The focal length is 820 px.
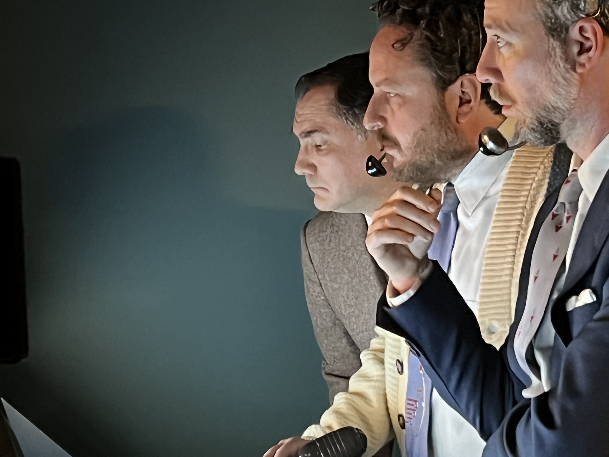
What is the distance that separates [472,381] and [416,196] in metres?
0.24

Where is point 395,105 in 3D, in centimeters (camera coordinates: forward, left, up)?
(148, -16, 22)

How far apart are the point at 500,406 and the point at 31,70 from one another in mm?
1138

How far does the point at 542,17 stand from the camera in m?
0.94

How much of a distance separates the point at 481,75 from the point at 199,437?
43.4 inches

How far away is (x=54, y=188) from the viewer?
167 cm

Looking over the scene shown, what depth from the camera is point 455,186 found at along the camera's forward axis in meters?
1.34

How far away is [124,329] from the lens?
1736 millimetres

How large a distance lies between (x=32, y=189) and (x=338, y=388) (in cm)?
75

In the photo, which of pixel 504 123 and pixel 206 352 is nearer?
pixel 504 123

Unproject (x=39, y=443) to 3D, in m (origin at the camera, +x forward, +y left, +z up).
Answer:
(1.55, 0.50, -0.41)

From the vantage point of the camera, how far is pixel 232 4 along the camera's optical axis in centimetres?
172

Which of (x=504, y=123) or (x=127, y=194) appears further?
(x=127, y=194)

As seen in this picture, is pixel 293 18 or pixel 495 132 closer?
pixel 495 132

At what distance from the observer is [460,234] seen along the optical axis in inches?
52.1

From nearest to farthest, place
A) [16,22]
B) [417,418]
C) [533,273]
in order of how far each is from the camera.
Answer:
[533,273] < [417,418] < [16,22]

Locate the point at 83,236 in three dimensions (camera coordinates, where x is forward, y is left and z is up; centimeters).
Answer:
(169, 45, -2)

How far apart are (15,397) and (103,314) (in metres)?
0.24

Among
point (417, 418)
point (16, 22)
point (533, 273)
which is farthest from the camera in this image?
point (16, 22)

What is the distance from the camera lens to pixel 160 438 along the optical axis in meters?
1.77

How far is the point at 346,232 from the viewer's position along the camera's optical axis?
1728 millimetres

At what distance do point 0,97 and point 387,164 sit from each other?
772mm

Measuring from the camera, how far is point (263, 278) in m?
1.80
